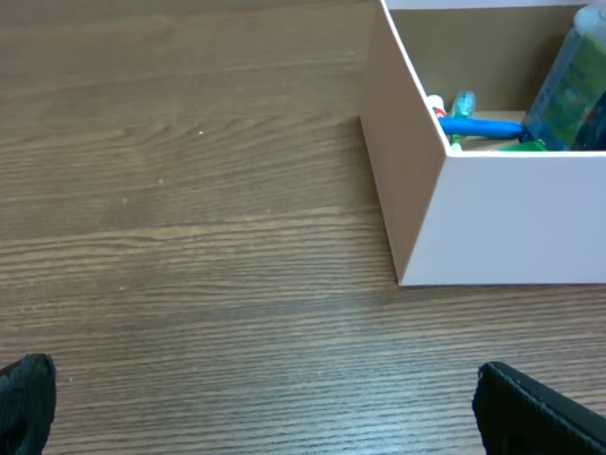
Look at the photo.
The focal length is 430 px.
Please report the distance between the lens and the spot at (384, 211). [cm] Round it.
Its depth is about 30 cm.
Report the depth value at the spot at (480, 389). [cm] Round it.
10 cm or so.
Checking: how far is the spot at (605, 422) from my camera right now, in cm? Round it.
That's 7 cm.
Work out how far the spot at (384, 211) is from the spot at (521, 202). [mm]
Around 105 mm, point to point.
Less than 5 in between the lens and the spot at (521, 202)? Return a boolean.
false
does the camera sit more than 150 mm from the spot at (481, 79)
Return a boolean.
true
